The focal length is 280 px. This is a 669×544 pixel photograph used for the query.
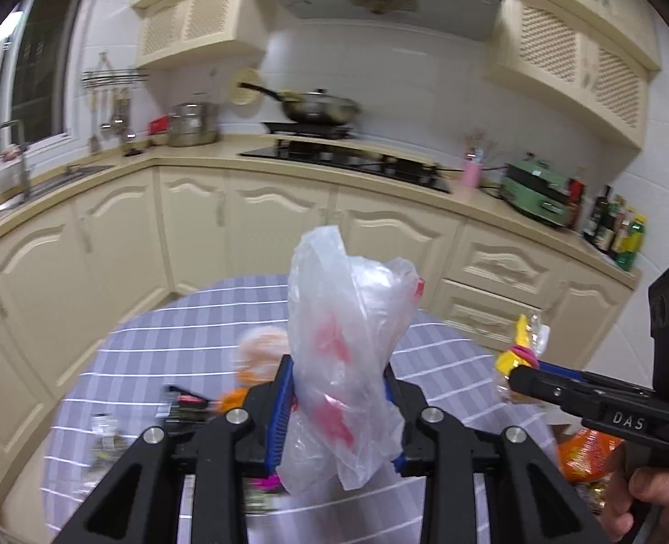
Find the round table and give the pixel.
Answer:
(156, 342)

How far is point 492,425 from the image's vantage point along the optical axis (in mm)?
244

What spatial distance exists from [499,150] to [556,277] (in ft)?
2.228

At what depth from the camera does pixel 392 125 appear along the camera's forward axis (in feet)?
3.925

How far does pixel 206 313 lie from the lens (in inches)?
13.63

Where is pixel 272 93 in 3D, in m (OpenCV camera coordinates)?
(-0.218, -0.646, 0.859)

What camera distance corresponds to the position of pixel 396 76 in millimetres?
1067

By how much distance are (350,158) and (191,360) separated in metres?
0.817

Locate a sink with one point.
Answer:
[10,205]

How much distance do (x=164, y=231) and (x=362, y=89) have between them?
3.736ft

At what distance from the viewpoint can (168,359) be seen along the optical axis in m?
0.270

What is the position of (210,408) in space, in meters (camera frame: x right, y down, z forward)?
(-0.112, 0.122, 0.216)

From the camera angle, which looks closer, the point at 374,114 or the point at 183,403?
the point at 183,403

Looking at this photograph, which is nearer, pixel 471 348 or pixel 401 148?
pixel 471 348

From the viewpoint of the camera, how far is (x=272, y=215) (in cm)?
95.1

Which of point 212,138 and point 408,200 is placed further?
point 212,138

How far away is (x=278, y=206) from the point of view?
0.931 meters

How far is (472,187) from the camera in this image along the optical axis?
1.065m

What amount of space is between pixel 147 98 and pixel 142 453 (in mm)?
1981
